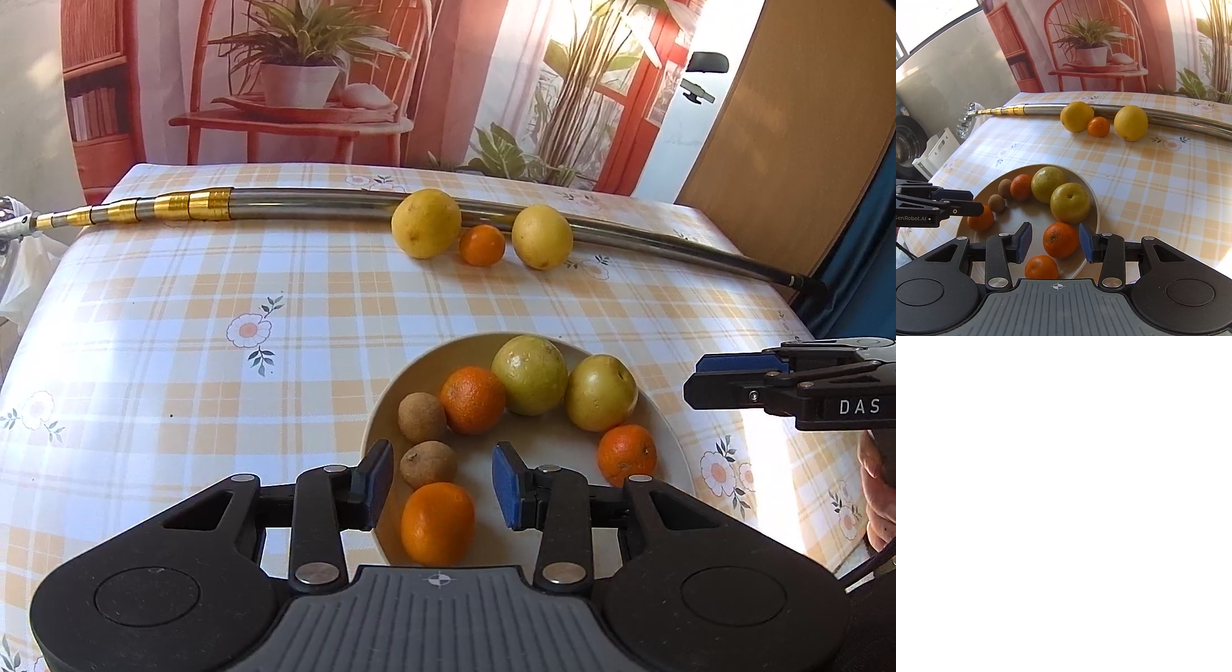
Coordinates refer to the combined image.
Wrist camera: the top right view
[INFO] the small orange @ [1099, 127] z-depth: 12.5 in
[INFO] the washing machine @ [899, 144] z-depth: 43.2 in
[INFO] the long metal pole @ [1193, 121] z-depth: 10.3 in
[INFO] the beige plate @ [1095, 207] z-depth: 8.0 in
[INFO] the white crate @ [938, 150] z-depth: 40.3 in
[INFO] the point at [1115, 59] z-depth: 25.4 in
